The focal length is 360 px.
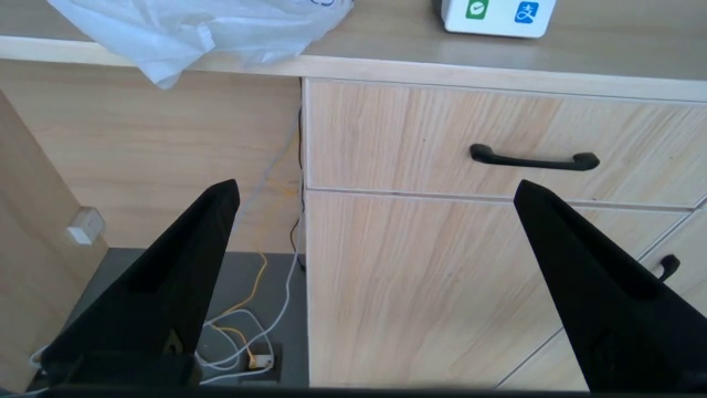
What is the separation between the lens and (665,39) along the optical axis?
36.8 centimetres

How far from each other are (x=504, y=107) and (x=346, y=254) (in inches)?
10.10

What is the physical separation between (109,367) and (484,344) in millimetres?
747

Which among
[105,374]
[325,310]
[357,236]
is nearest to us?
[105,374]

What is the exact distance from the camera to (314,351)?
70.2cm

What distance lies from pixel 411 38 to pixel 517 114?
114 mm

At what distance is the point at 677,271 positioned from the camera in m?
0.541

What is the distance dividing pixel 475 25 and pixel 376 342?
1.799 feet

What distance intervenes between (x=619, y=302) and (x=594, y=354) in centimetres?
1.7

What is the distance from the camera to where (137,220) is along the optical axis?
1152mm

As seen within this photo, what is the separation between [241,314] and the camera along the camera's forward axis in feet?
3.674

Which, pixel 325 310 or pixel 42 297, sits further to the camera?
pixel 42 297

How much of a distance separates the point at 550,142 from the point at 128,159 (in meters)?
1.002

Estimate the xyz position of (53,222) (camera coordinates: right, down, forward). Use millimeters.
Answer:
(-815, 40, 983)

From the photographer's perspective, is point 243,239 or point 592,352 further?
point 243,239

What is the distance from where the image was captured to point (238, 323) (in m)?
1.104

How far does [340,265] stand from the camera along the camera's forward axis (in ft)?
1.612

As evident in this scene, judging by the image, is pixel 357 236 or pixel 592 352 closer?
pixel 592 352

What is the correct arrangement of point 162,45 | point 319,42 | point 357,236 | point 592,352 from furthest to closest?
point 357,236
point 319,42
point 162,45
point 592,352

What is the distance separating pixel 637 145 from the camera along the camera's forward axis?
0.354 meters

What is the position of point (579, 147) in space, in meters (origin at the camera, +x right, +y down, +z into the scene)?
(0.215, -0.058, 0.353)

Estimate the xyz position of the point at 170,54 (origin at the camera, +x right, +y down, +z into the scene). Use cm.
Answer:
(-11.7, -9.7, 23.1)

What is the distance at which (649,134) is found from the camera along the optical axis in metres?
0.345
